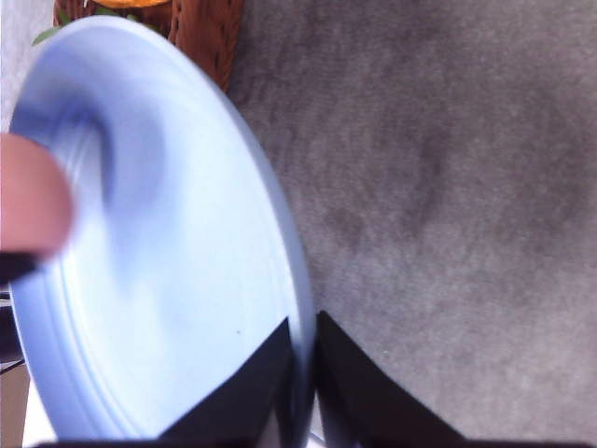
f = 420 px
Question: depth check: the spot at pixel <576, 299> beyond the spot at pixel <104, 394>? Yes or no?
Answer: No

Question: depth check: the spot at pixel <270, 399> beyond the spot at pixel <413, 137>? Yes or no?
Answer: No

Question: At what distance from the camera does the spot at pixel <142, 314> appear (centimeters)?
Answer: Approx. 19 cm

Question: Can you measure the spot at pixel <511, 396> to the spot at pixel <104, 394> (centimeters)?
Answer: Approx. 18 cm

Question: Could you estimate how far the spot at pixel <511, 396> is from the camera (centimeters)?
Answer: Approx. 18 cm

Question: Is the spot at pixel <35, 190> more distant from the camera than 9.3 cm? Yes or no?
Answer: Yes

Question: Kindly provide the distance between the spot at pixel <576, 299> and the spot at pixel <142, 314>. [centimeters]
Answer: Approx. 18 cm

